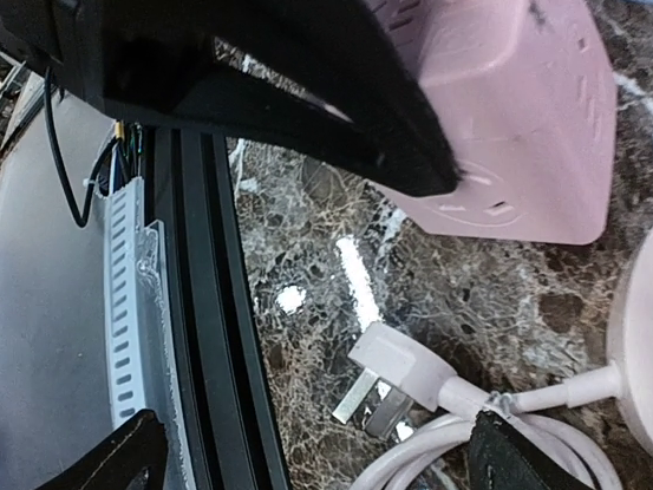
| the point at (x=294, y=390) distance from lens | 172 millimeters. |
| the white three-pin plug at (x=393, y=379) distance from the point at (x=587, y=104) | 92 millimeters. |
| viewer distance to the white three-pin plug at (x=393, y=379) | 118 millimeters. |
